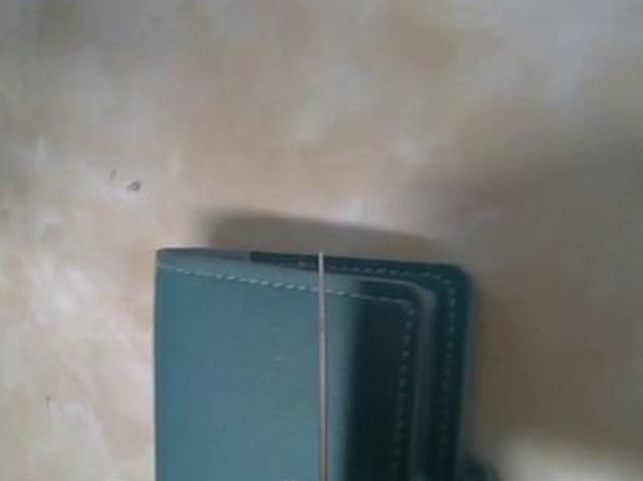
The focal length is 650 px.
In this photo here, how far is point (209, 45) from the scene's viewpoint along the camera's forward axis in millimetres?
174

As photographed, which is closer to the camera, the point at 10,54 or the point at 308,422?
the point at 308,422

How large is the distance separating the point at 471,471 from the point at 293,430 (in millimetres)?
40

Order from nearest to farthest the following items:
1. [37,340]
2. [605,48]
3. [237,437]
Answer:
1. [605,48]
2. [237,437]
3. [37,340]

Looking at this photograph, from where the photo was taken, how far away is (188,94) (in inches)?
7.01

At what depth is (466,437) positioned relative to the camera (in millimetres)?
136

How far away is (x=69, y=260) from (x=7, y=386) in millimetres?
59

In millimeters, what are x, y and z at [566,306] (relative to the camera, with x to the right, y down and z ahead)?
(49, 13, 128)

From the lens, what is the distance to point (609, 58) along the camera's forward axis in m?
0.124

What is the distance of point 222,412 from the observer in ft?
0.488

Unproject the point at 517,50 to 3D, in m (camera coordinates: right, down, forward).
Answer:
(0.039, -0.038, 0.133)

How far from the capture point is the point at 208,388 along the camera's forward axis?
0.496 feet

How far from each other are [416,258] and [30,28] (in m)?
0.151

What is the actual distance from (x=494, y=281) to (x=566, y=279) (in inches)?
0.57

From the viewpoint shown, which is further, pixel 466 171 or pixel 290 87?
pixel 290 87

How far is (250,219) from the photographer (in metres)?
0.167

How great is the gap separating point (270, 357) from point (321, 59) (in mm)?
71

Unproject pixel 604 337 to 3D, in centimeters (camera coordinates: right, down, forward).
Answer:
(5.5, 1.9, 12.4)

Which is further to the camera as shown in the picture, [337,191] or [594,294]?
[337,191]

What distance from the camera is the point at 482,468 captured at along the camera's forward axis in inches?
5.34

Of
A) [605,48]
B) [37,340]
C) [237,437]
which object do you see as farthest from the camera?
[37,340]

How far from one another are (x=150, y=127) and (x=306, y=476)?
0.348 feet

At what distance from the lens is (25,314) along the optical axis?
0.713 feet
